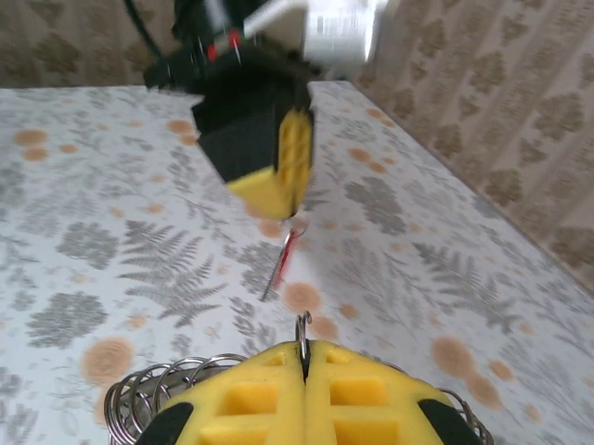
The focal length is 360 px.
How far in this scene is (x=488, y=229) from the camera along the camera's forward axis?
56.2cm

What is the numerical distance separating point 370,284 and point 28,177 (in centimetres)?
43.9

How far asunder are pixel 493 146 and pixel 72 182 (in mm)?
650

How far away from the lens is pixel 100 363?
0.310 m

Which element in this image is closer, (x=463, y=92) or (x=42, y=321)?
(x=42, y=321)

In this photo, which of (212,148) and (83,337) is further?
(83,337)

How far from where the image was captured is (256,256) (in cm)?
42.9

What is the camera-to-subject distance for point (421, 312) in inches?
16.55

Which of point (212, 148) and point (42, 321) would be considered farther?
point (42, 321)

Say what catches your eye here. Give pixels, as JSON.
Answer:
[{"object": "key", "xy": [282, 260]}]

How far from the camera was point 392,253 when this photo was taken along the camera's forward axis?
48.1 cm

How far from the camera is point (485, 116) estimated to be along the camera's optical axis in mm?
626

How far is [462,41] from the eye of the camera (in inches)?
25.04

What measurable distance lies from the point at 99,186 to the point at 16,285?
154mm

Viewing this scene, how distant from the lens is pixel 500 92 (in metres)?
0.596

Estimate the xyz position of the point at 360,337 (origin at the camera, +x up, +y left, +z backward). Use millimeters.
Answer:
(-122, -64, -381)

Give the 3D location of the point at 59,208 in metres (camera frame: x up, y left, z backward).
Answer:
(0.016, 0.280, -0.419)

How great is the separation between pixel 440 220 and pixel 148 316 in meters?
0.425
